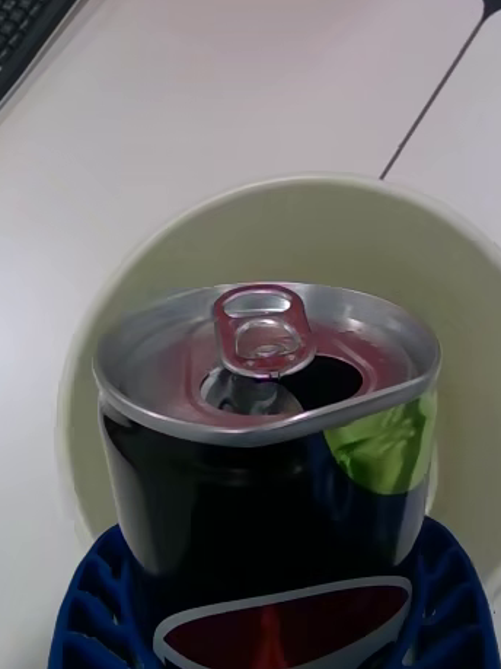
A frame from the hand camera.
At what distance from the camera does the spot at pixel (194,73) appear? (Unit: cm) Approximately 60.7 cm.
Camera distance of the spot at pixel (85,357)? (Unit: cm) Approximately 25.8 cm.
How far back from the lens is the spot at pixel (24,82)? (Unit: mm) Approximately 651 mm.
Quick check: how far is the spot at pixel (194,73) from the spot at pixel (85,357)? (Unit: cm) Approximately 45.1 cm.
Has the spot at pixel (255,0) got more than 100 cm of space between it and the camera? No.
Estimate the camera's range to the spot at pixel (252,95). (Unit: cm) Approximately 58.1 cm.
